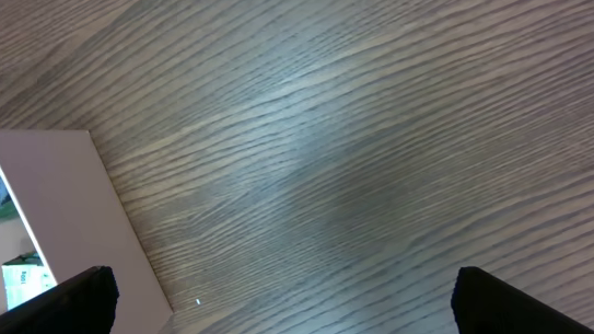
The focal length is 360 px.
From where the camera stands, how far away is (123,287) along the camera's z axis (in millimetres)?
272

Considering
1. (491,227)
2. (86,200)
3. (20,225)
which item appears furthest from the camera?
(20,225)

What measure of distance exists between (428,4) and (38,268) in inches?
15.48

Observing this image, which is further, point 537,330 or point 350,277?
point 350,277

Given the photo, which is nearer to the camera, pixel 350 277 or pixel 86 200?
pixel 86 200

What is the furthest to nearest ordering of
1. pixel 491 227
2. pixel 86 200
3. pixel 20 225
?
1. pixel 20 225
2. pixel 491 227
3. pixel 86 200

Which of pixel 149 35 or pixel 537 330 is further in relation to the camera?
pixel 149 35

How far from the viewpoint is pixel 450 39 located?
28.6 cm

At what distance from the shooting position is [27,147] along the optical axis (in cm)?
23.9

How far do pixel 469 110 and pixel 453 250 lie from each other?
0.115 meters

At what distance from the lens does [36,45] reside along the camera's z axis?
0.308 metres

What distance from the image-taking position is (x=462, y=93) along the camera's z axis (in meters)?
0.289

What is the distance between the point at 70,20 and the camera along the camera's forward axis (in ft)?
0.998

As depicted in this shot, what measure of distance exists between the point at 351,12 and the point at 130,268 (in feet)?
0.917

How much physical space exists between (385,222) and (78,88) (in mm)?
297

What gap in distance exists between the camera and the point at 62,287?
75 mm

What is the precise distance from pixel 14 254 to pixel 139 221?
5.22 inches

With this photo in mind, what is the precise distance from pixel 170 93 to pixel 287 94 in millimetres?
103

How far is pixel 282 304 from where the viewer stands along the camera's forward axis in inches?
12.35

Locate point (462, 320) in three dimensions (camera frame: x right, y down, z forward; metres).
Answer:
(0.042, 0.039, 0.094)

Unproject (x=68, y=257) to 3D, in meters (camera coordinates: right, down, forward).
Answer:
(-0.156, 0.062, 0.234)

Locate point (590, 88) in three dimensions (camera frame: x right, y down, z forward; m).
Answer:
(0.227, -0.061, 0.283)

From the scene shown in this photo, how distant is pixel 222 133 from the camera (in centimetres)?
30.4
